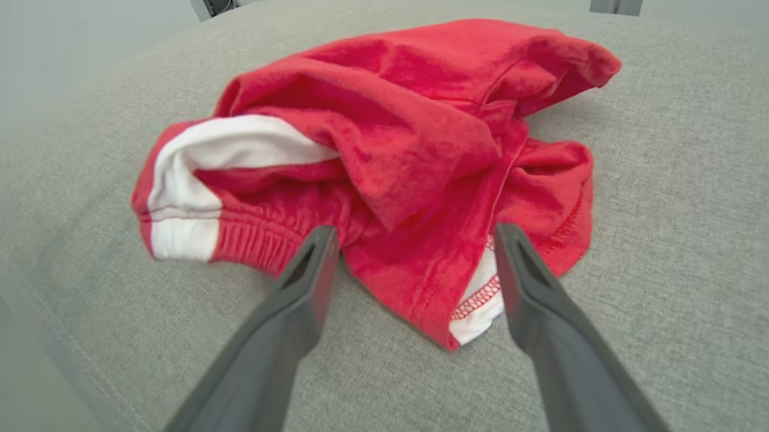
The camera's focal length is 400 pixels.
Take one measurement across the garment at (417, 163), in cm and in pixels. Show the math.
True size ≈ 17.5 cm
Endpoints: (218, 101), (590, 217)
Size in pixels = √((590 - 218)² + (217 - 101)²) = 390 px
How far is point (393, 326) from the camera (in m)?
0.176
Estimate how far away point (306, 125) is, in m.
0.147
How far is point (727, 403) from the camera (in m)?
0.132
